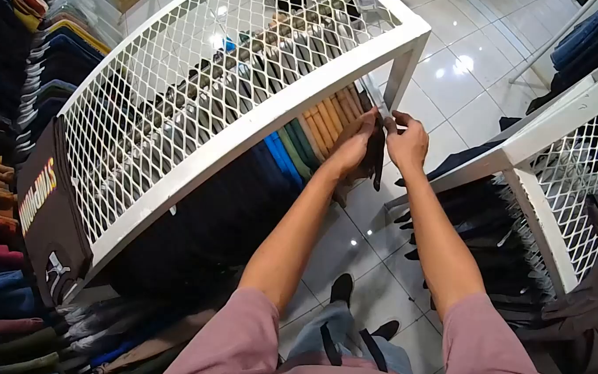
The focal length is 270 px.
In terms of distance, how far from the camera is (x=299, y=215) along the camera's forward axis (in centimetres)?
40.9

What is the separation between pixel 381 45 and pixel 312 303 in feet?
4.20

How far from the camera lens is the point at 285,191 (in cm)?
60.8

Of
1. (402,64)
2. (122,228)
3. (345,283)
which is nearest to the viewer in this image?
(122,228)

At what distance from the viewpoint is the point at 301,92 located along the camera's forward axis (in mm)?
349

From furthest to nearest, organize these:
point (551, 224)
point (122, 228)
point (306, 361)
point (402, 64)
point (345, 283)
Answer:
point (345, 283), point (306, 361), point (402, 64), point (122, 228), point (551, 224)

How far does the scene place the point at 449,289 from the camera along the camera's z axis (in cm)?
32.3

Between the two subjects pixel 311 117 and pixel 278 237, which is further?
pixel 311 117

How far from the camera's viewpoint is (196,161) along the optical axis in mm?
363

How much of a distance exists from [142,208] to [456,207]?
0.63 meters

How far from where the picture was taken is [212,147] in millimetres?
363

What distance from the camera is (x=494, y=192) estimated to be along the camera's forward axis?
0.43m

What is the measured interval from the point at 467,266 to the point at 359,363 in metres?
0.36

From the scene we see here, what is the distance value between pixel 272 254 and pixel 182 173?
0.568 ft

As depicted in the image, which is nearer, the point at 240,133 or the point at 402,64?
the point at 240,133

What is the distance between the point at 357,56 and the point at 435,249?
30.7cm

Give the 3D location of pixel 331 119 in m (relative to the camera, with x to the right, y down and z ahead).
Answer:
(0.069, -0.145, 0.571)

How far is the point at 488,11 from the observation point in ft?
4.54

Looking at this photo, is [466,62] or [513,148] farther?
[466,62]

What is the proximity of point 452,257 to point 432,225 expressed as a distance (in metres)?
0.06

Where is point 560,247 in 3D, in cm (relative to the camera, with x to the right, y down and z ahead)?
(37.4, 10.5, 25.2)

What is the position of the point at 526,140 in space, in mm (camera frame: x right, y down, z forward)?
(288, -55, 253)

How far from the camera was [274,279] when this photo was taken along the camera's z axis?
37.6 centimetres
